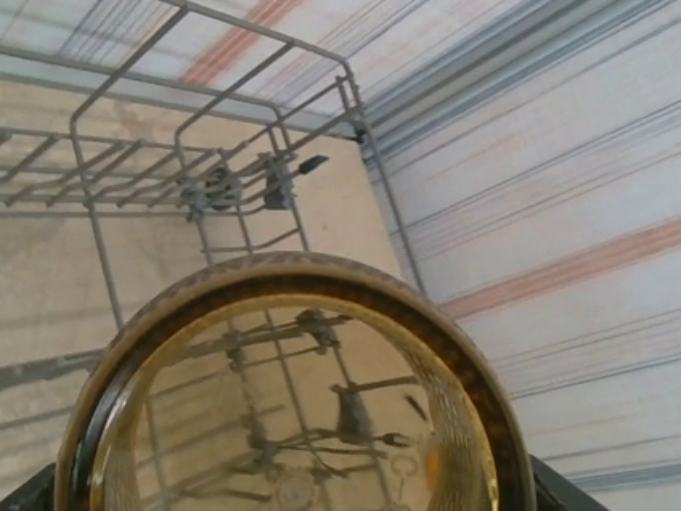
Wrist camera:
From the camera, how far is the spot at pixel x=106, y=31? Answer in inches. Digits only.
18.8

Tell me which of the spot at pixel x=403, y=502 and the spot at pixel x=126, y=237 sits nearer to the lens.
spot at pixel x=403, y=502

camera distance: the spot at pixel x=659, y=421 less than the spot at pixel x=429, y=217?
yes

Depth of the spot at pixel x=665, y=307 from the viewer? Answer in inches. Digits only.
26.1

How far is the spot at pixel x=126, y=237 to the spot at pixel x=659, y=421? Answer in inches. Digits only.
22.1

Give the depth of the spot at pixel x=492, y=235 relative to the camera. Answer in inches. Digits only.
29.8

